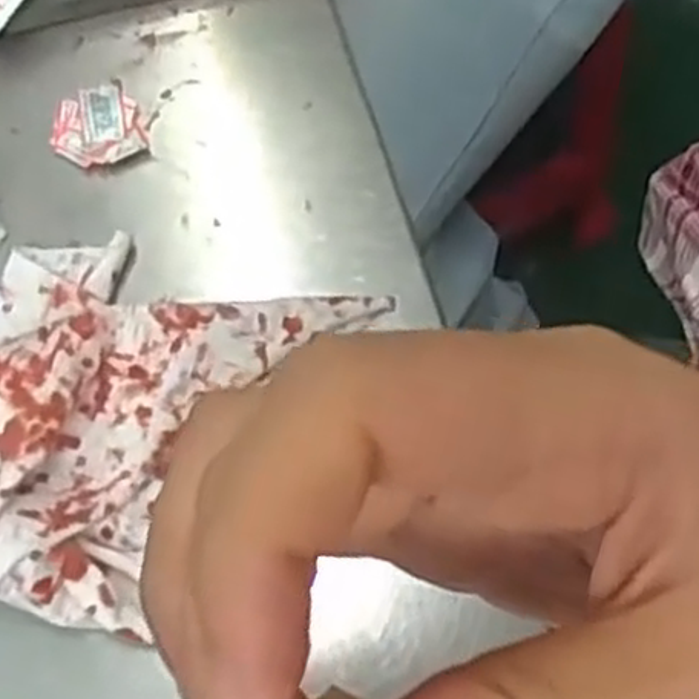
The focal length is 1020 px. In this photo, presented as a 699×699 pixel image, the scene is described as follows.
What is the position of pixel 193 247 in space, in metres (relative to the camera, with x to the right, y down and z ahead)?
(-0.055, -0.036, 0.362)

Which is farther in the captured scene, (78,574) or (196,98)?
(196,98)

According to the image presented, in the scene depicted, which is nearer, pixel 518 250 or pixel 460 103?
pixel 460 103

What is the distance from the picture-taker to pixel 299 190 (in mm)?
366

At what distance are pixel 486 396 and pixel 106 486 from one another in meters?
0.21

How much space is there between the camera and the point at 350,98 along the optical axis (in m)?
0.38

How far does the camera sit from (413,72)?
0.64m

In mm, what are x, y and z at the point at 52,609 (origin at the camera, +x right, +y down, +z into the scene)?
(-85, 75, 300)

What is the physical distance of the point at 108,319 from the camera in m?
0.33

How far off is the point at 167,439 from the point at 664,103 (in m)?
1.07

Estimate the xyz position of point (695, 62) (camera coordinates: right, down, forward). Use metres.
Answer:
(0.422, -0.351, 1.230)

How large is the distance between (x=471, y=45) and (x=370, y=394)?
0.55m

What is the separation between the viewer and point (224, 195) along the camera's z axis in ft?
1.20

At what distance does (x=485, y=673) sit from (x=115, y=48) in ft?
1.05

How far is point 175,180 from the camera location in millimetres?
369

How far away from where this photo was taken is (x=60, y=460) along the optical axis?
32.0cm

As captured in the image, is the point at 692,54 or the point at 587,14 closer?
the point at 587,14

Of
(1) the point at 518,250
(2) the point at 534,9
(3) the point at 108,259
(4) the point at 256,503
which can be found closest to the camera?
(4) the point at 256,503

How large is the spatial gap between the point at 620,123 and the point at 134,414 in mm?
1041

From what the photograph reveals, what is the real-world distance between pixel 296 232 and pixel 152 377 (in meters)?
0.07

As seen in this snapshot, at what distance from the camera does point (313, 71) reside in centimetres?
38.7

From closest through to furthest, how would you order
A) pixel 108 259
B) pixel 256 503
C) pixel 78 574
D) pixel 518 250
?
pixel 256 503
pixel 78 574
pixel 108 259
pixel 518 250

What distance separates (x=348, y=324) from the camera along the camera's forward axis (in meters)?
0.34
